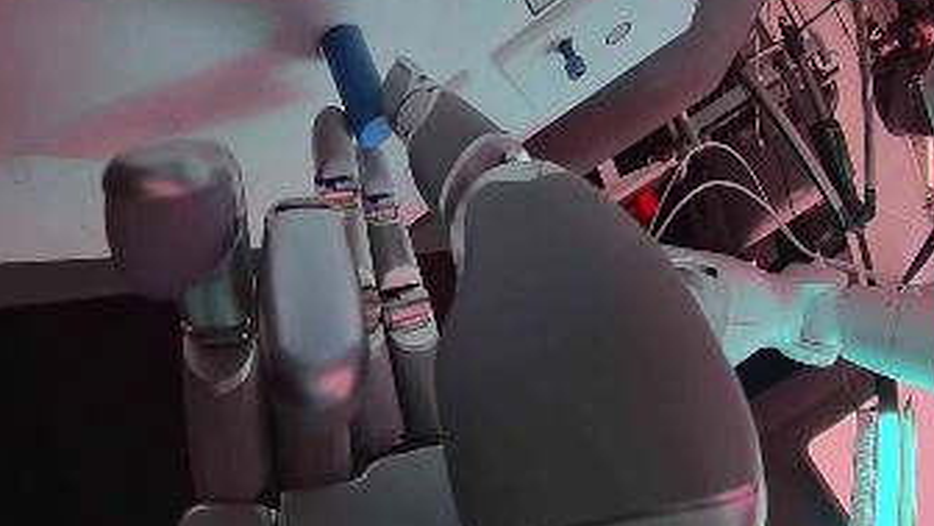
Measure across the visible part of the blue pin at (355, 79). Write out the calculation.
True span ≈ 4.6 cm
Edges: (336, 25), (380, 146)
Span in pixels = √((380 - 336)² + (146 - 25)²) = 129 px
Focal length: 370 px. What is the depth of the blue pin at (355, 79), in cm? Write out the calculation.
Depth = focal length × true span / span in pixels = 370 × 4.6 / 129 = 13.2 cm
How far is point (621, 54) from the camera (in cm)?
29.2
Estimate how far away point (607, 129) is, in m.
0.503
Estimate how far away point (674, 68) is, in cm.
41.2
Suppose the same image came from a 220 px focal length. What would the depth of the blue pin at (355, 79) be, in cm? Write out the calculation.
Depth = focal length × true span / span in pixels = 220 × 4.6 / 129 = 7.8 cm
